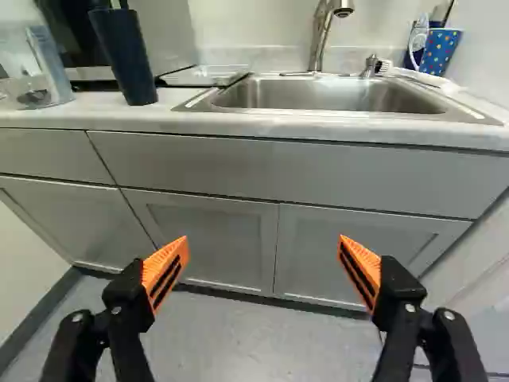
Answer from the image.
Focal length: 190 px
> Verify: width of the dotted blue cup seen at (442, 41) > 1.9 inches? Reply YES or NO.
YES.
